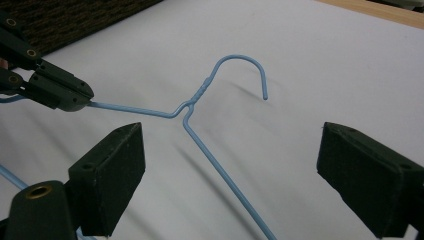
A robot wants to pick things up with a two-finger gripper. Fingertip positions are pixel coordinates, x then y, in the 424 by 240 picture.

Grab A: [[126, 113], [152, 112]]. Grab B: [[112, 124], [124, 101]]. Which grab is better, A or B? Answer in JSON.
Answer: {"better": "B", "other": "slips"}

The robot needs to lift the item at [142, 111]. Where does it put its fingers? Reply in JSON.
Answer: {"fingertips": [[133, 123], [144, 102]]}

